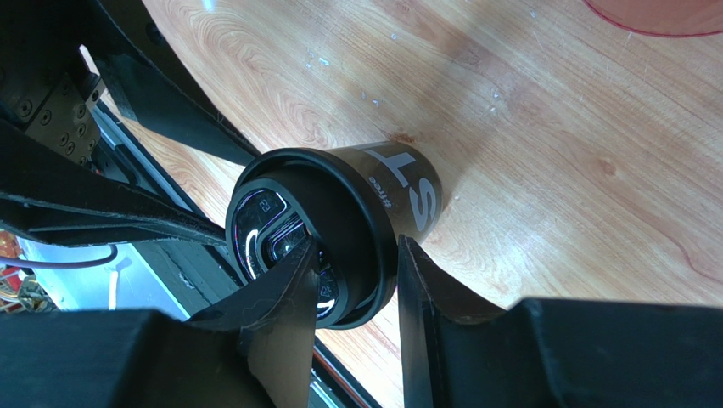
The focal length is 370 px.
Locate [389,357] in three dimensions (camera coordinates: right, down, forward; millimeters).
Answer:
(26, 126, 295)

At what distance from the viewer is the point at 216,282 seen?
40.5cm

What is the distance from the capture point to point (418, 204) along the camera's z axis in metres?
0.182

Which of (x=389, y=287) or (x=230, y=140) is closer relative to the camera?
(x=389, y=287)

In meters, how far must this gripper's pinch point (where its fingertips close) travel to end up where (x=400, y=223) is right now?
0.024

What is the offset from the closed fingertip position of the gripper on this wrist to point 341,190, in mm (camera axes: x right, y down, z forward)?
(-6, -22, -3)

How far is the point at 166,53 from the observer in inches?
5.91

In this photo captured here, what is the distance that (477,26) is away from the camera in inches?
7.44

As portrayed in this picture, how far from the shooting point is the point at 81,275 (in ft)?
2.143

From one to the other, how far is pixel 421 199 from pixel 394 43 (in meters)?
0.097

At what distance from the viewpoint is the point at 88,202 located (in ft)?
0.416

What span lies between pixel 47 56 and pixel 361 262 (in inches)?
5.38

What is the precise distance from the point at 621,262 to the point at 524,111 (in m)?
0.091

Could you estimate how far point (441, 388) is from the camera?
0.216 feet

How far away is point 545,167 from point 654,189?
1.85 inches

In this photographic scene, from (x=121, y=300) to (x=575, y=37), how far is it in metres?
0.668

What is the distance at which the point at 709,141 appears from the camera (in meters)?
0.153

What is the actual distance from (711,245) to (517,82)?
0.373 ft

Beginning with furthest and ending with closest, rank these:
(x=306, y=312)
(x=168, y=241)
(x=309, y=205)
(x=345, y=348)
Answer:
1. (x=168, y=241)
2. (x=345, y=348)
3. (x=309, y=205)
4. (x=306, y=312)

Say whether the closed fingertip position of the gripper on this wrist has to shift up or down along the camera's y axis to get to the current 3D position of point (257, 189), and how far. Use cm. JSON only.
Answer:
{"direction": "up", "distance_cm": 2.3}

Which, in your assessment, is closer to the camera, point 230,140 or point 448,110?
point 230,140

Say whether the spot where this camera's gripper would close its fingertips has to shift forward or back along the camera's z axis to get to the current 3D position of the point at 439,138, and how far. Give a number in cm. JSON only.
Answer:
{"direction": "forward", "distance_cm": 6.8}

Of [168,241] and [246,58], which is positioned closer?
[246,58]

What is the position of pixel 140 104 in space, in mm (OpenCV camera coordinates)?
(-99, -45, 166)

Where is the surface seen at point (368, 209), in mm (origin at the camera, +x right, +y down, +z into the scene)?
(4, 3, 142)

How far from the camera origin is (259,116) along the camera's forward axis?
295mm

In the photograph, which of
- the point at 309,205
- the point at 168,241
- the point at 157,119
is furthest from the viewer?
the point at 168,241
